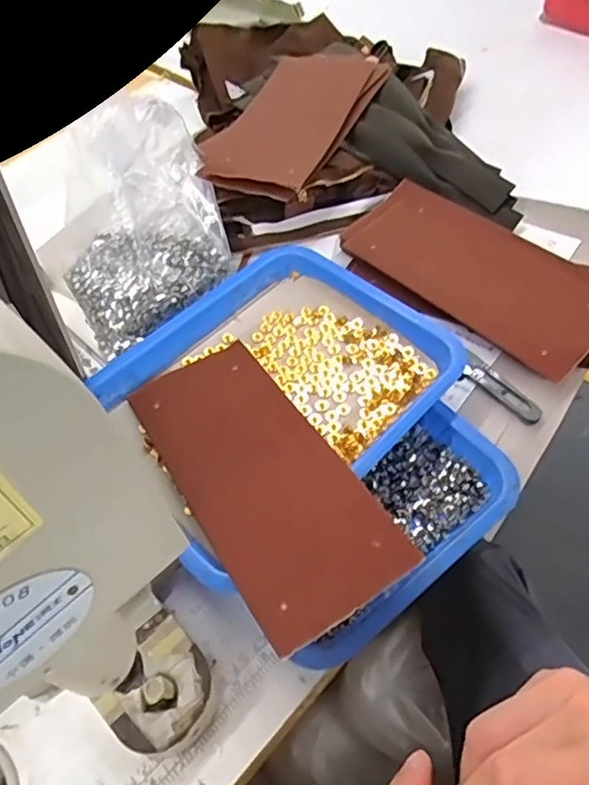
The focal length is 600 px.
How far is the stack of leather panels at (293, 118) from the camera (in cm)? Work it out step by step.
Edges: (359, 53), (227, 188)
Real size ≈ 21.4 cm
Size in the image = √((359 − 227)² + (188 − 53)²) = 189 px
Distance = focal length × real size ÷ size in the image = 600 × 21.4 ÷ 189 = 67.9 cm
